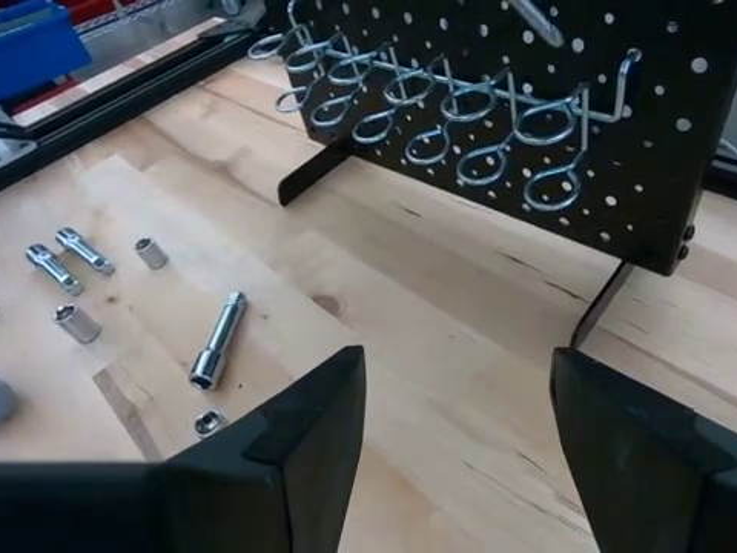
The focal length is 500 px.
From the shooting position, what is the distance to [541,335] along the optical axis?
273mm

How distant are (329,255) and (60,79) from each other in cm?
248.3

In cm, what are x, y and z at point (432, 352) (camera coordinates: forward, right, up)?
(28.5, 3.8, -4.4)

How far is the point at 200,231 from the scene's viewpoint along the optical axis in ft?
1.376

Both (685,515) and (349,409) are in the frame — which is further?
(349,409)

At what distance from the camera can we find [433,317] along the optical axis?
302mm

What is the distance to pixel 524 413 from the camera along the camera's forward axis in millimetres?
246

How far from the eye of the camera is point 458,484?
0.232m

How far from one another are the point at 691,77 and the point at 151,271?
1.222 ft

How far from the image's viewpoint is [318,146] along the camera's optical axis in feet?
1.519

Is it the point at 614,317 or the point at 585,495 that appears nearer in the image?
the point at 585,495

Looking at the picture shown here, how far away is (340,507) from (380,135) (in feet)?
0.978

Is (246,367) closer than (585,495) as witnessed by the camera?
No

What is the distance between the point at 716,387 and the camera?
0.748ft

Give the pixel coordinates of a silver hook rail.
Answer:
(449, 112)

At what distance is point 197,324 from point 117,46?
3.225 meters

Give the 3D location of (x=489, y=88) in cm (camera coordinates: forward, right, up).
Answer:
(26.0, 6.5, 10.1)

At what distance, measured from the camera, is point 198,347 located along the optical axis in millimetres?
332
